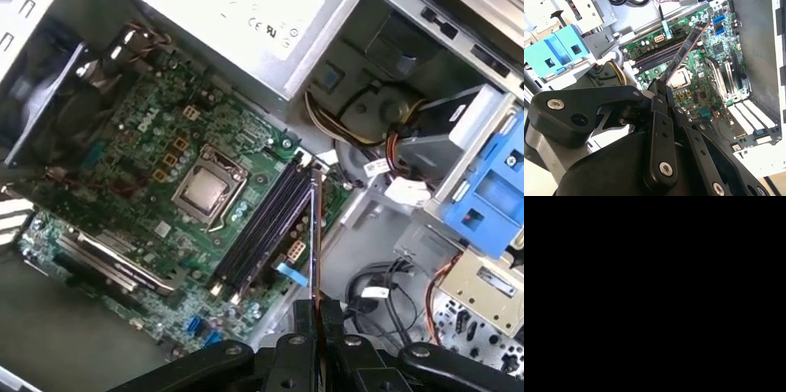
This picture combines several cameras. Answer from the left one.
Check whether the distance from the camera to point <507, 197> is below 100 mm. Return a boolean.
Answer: False
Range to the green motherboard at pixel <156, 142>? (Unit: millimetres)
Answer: 386 mm.
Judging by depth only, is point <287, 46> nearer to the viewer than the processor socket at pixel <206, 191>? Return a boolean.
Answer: True
